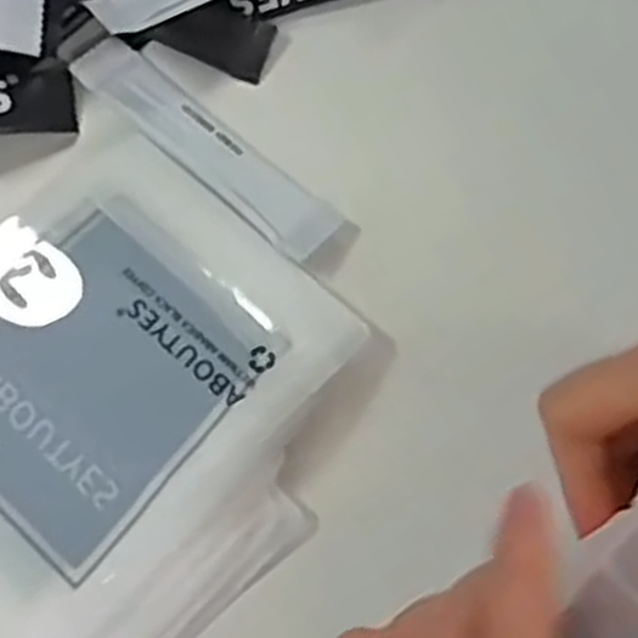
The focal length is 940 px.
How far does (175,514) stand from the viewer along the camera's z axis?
330 millimetres

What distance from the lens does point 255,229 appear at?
34.7 centimetres

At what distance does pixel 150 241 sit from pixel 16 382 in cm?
6.5

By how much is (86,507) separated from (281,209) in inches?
4.72

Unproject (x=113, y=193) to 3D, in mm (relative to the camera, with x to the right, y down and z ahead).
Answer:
(-74, -47, 352)

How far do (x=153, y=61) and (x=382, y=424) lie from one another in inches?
6.58

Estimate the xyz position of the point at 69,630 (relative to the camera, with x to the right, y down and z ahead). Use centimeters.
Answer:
(-7.9, 9.9, 33.3)

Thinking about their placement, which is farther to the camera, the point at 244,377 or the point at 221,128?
the point at 221,128

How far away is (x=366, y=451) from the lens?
344 mm

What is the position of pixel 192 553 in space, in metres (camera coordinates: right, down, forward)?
(-0.041, 0.077, 0.334)

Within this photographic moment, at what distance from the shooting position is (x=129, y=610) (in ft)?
1.10

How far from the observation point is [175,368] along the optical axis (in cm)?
33.1

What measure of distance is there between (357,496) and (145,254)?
0.372 feet

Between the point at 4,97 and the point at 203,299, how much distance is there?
0.11 metres

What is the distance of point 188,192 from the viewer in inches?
13.89

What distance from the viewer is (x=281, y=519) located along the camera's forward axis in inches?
13.28

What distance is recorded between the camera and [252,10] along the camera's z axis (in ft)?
1.19

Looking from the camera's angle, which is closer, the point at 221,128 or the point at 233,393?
the point at 233,393

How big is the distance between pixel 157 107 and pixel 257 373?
0.11m

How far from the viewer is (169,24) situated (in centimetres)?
35.9
